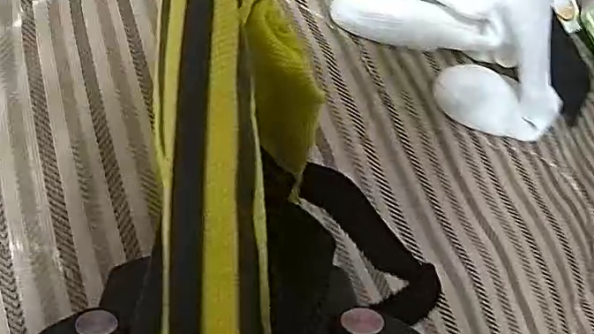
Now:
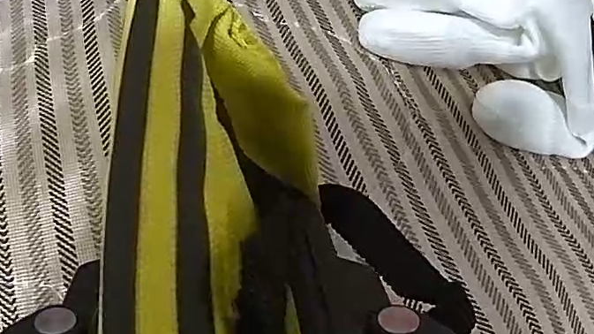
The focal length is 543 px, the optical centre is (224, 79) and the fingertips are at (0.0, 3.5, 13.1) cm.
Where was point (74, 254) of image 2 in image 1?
[66, 219]
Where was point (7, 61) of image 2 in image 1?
out of view
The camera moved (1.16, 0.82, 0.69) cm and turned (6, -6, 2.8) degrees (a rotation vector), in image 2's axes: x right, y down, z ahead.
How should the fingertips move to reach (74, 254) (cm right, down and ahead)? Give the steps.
Match in image 1: (66, 219)
Lens distortion: noticeable, but triangulation still works here
With the camera's turn undone = (66, 219) rotated by (-6, 6, -2.8) degrees = (130, 284)
Shift in x = 130 - 74 = 56 px
Pixels from centre = 130 - 224 = -94 px
Depth = (focal length · move right - pixels from centre · move ahead) / shift = (543 · 1.16 - (-94) · 0.69) / 56 = (629.88 - (-64.86)) / 56 = 694.74 / 56 = 12.4 cm
Right of the camera ≈ -3.6 cm
Down from the camera ≈ 4.3 cm
Offset = (right, down, depth) - fingertips = (-3.6, 4.3, 12.4) - (0.0, 3.5, 13.1) = (-3.6, 0.8, -0.7) cm
Would the fingertips close on that exact spot? maybe
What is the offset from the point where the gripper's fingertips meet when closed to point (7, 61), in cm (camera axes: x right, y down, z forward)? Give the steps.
Match in image 1: out of view, so can't triangulate
Depth by eye ≈ 15.3 cm
Right of the camera ≈ -6.5 cm
Down from the camera ≈ -0.5 cm
Offset = (right, down, depth) - fingertips = (-6.5, -0.5, 15.3) - (0.0, 3.5, 13.1) = (-6.5, -4.0, 2.2) cm
Would the fingertips close on that exact spot? no
